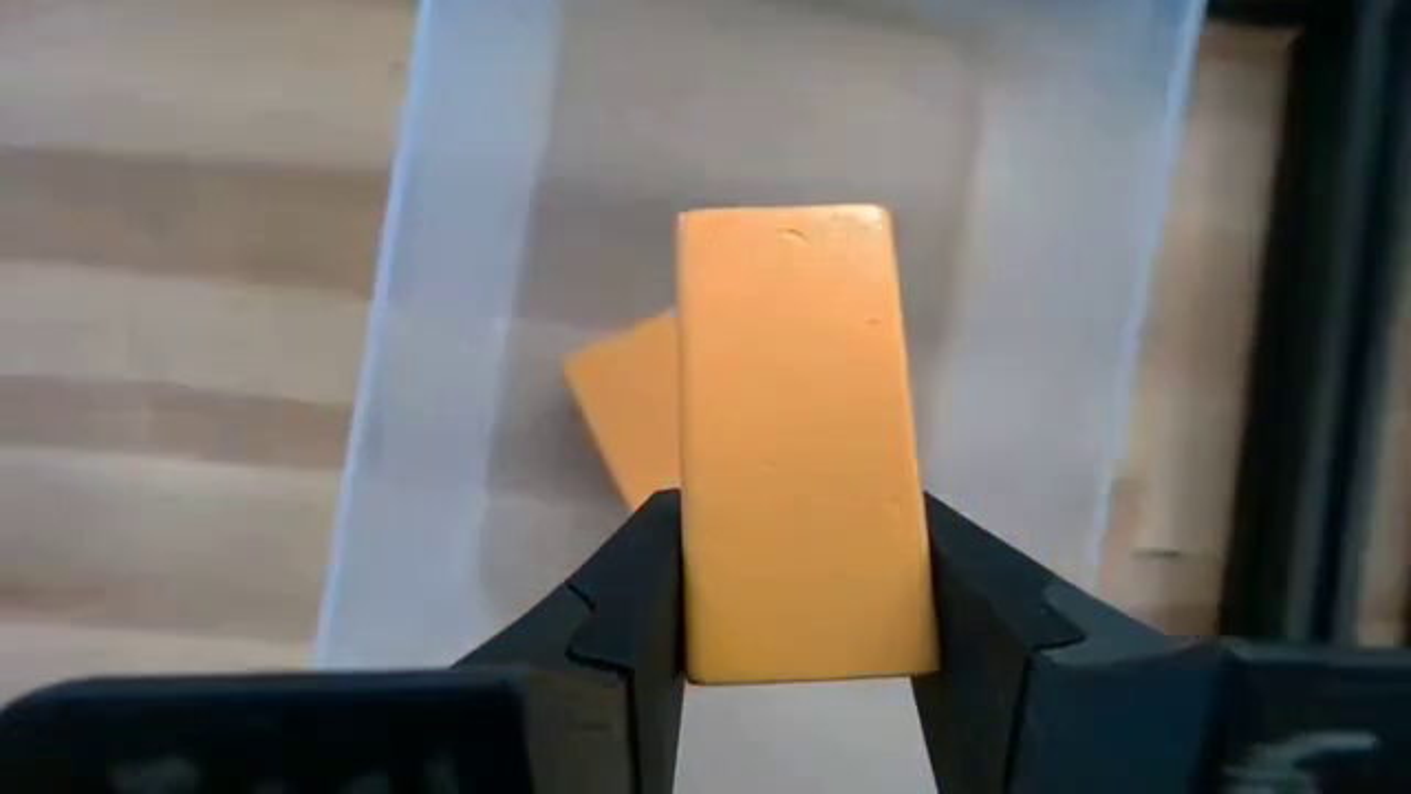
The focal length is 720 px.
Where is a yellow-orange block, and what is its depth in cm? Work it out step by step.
Pixel: (810, 607)
Edge pixels: (797, 209), (813, 678)
Size in the image = √((813 − 797)² + (678 − 209)²) = 469 px
True size ≈ 5.8 cm
Depth = focal length × true size ÷ size in the image = 720 × 5.8 ÷ 469 = 8.9 cm
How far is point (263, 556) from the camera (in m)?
0.18
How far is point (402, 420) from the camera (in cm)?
18.0
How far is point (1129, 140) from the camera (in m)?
0.19
